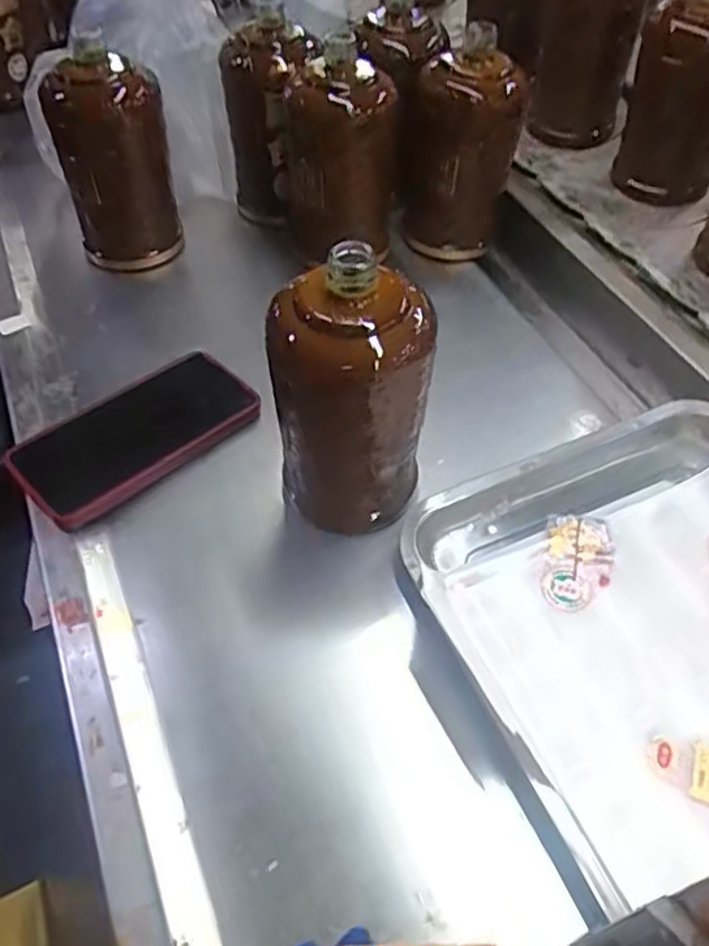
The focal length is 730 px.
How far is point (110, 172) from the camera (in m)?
0.591
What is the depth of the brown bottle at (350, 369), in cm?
42.8
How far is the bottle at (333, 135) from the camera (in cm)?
62.6
